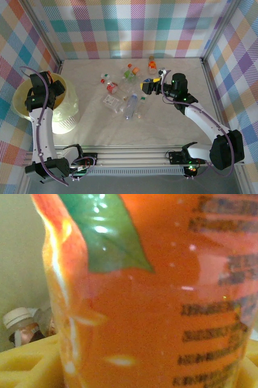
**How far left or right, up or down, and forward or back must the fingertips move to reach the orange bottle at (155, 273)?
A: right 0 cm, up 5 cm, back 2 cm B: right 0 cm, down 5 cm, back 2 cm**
A

